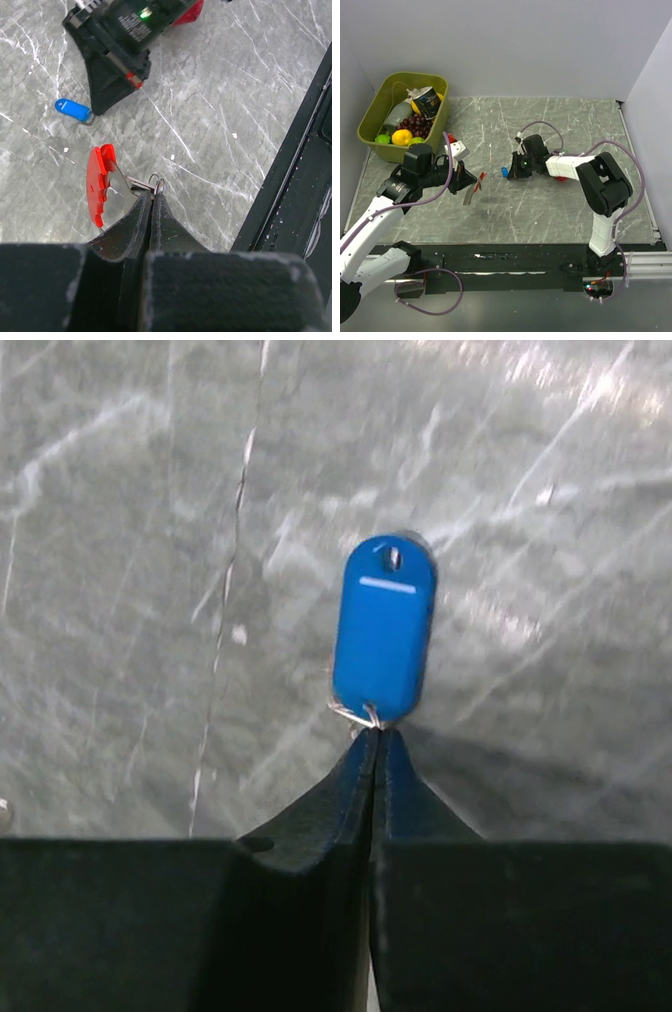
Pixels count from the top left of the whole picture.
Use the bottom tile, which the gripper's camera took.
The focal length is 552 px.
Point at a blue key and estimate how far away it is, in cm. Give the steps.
Pixel: (384, 627)
Opposite edges: (374, 708), (396, 534)
Apparent span = sqrt((396 - 374)^2 + (708 - 534)^2) = 175 px
Physical span: about 4.5 cm
Distance = focal length * physical span / apparent span = 552 * 4.5 / 175 = 14.2 cm
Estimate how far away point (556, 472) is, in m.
0.112
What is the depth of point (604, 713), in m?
0.121
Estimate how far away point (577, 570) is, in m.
0.115
